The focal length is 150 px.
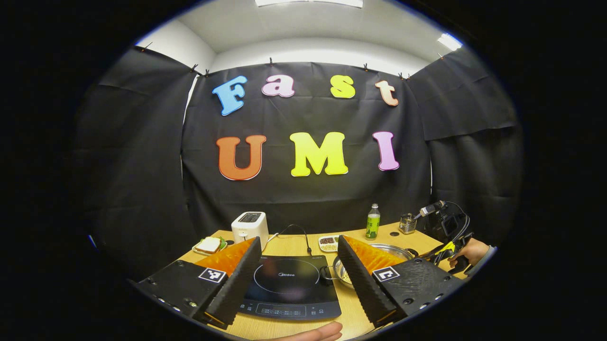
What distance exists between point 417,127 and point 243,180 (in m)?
1.337

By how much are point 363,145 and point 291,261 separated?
82.6cm

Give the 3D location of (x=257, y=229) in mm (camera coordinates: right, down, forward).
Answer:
(-178, 252, 541)

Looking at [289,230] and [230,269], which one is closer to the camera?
[230,269]

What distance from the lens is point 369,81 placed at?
0.920 m

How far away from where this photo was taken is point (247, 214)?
0.674 metres

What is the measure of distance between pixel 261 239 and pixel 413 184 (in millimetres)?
1020

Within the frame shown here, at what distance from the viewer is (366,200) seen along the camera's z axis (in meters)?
0.849

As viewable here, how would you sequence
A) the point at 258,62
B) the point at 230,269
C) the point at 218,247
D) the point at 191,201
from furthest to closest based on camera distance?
1. the point at 258,62
2. the point at 191,201
3. the point at 218,247
4. the point at 230,269

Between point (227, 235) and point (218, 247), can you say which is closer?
point (218, 247)

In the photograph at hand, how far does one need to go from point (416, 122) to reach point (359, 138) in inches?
22.85

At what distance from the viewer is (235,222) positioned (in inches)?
21.53

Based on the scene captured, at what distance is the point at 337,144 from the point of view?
0.901 meters

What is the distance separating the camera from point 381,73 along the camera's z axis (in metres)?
0.927

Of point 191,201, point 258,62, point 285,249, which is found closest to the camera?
point 285,249

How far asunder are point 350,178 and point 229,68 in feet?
4.557

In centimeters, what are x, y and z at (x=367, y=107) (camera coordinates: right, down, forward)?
(45.6, -51.8, 89.7)

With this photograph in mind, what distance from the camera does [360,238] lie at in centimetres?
64.2

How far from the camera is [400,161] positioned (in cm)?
87.5

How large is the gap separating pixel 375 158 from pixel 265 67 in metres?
1.126

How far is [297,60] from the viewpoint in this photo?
945 mm

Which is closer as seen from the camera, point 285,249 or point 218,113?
point 285,249

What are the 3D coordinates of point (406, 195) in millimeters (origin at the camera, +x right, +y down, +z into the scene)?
(716, 178, 854)
